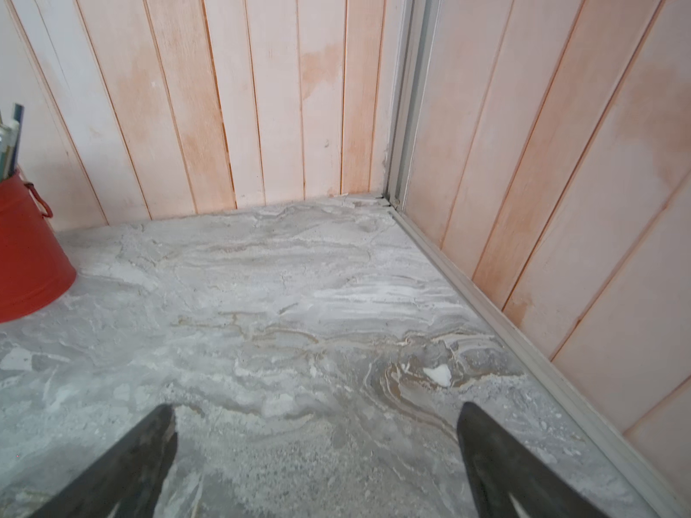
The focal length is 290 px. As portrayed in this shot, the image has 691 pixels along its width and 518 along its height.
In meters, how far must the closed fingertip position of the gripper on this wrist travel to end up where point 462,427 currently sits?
0.050

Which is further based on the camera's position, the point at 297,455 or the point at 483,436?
the point at 297,455

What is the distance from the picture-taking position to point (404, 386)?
237mm

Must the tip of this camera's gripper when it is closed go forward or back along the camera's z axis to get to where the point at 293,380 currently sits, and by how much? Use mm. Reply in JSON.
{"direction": "forward", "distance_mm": 138}

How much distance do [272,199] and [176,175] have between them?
15.2 centimetres

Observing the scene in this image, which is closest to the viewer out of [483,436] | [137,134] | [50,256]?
[483,436]

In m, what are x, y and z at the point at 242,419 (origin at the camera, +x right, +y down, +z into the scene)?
(-0.076, 0.109, 0.205)

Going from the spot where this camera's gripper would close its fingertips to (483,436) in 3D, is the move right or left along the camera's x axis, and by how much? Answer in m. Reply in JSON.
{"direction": "right", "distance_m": 0.051}

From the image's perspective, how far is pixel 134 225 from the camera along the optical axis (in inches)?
15.43

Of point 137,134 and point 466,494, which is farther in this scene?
point 137,134

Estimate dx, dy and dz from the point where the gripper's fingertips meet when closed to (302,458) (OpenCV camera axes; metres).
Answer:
(-0.018, 0.075, 0.097)

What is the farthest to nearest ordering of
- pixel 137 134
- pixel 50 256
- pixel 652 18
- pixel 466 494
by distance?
pixel 137 134, pixel 50 256, pixel 652 18, pixel 466 494

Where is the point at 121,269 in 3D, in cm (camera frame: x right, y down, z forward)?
(-26.7, 1.2, 31.8)

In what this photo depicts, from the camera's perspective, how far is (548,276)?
30.9cm

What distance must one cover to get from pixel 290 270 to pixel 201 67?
0.287m

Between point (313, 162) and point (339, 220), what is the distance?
0.124 metres

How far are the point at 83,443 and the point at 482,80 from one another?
0.486 meters

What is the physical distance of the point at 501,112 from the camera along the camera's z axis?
0.333 meters

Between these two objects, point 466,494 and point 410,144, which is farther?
point 410,144

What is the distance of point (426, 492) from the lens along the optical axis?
0.185 m

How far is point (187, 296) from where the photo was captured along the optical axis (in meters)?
0.293

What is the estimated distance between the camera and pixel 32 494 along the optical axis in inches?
6.27

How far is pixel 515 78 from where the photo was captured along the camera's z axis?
1.024ft

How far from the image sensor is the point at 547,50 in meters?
0.281

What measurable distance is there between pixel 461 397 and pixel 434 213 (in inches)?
11.22

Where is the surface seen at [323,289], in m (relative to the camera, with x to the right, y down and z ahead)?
(-0.027, 0.030, 0.315)

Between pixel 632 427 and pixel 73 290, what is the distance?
1.735ft
